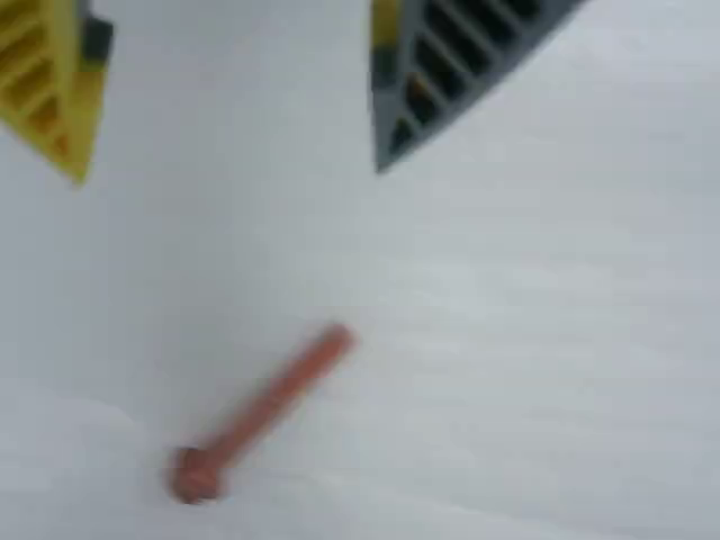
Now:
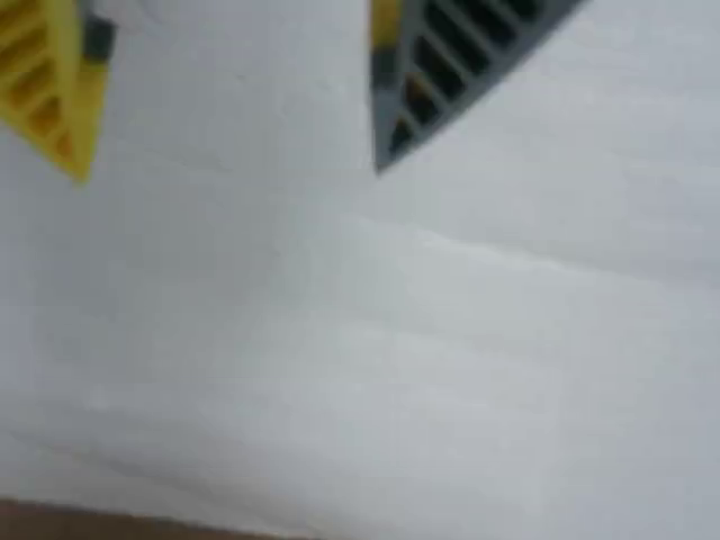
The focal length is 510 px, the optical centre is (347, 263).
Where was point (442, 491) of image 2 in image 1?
[370, 310]
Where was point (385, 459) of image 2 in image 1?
[335, 296]
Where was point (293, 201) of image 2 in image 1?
[271, 147]
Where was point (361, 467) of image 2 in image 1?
[321, 301]
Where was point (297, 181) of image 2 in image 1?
[274, 133]
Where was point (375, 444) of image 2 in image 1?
[329, 288]
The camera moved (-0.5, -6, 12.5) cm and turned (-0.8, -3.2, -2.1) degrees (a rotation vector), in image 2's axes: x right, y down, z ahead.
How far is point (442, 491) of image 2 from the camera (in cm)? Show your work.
In image 1: (370, 310)
Lens distortion: small
Without the rotation = (370, 310) rotated by (0.8, 3.2, 2.1) degrees = (397, 304)
Parallax in y = 304 - 491 = -187 px
Pixels from centre = 304 - 263 = 41 px
Depth = (focal length × move down - pixels from centre × move ahead) / parallax = (510 × (-6) - 41 × 12.5) / (-187) = (-3060 - 512.5) / (-187) = -3572.5 / (-187) = 19.1 cm
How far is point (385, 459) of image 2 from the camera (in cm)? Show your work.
In image 1: (335, 296)
Lens distortion: small
Without the rotation = (335, 296) rotated by (0.8, 3.2, 2.1) degrees = (362, 289)
Parallax in y = 289 - 459 = -170 px
Pixels from centre = 289 - 263 = 26 px
Depth = (focal length × move down - pixels from centre × move ahead) / parallax = (510 × (-6) - 26 × 12.5) / (-170) = (-3060 - 325) / (-170) = -3385 / (-170) = 19.9 cm
